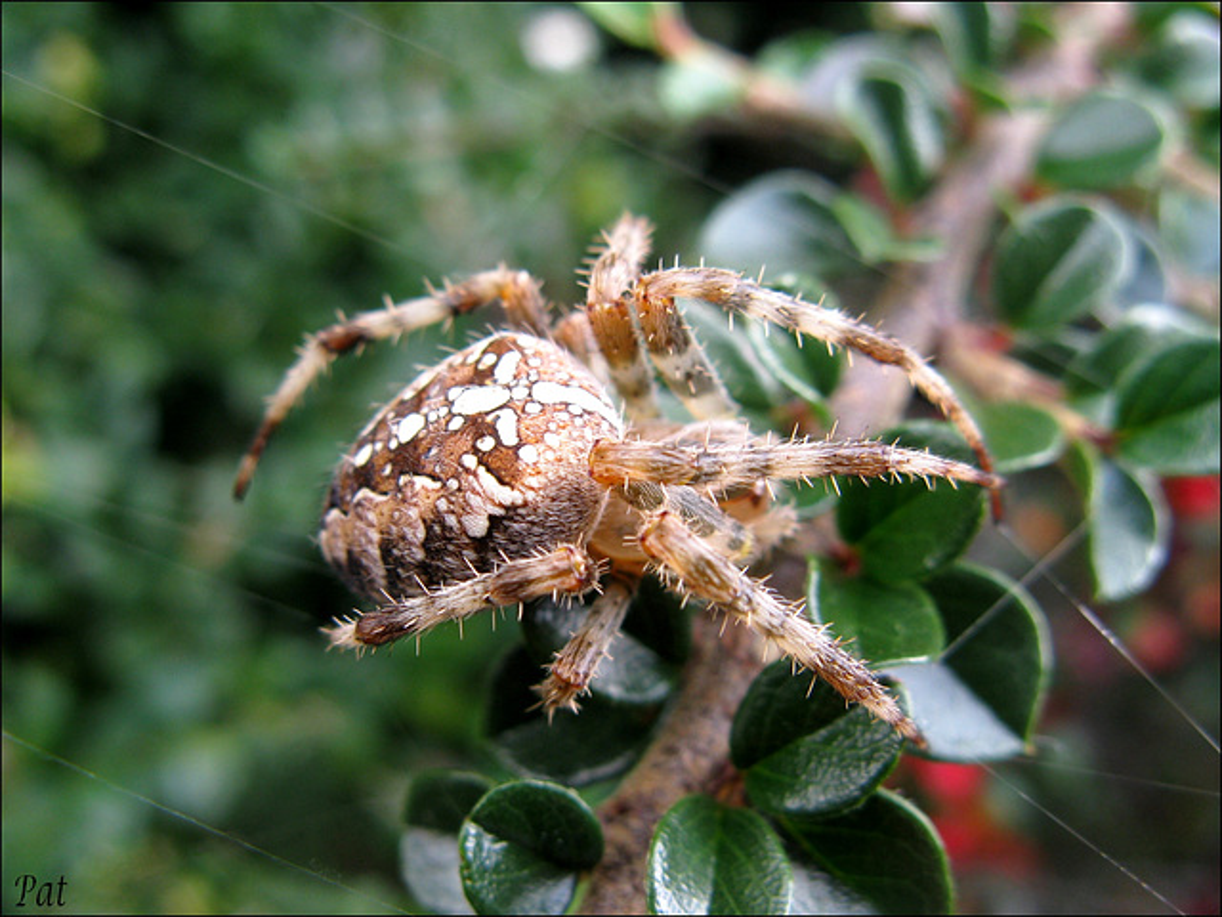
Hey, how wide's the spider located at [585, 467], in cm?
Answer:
about 2.2 centimeters
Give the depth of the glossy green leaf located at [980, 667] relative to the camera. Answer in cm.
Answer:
about 4.4 centimeters
